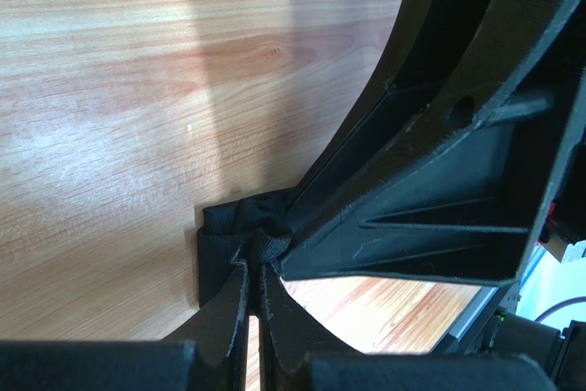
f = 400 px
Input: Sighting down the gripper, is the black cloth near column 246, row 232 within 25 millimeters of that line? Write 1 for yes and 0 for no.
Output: 1
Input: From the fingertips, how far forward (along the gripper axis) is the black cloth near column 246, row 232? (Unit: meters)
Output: 0.008
